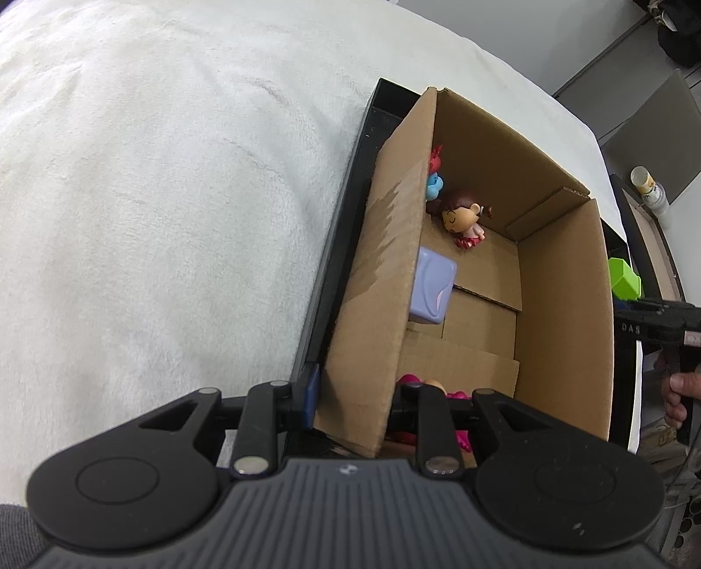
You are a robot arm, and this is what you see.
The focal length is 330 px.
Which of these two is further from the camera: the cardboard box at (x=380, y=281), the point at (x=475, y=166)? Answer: the point at (x=475, y=166)
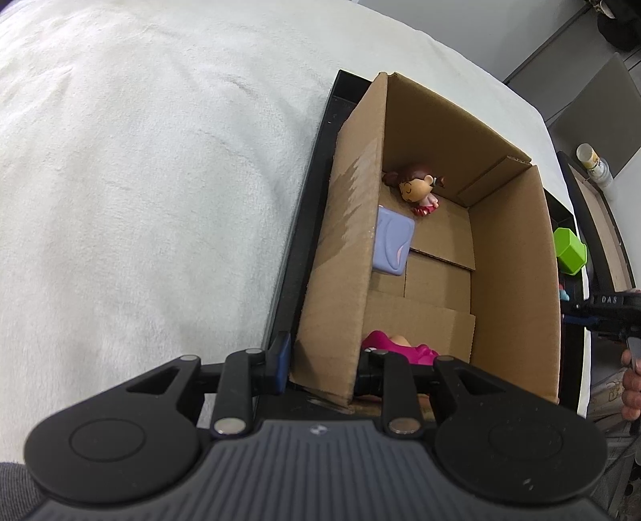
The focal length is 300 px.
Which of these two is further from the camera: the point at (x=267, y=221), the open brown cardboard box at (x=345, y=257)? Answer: the point at (x=267, y=221)
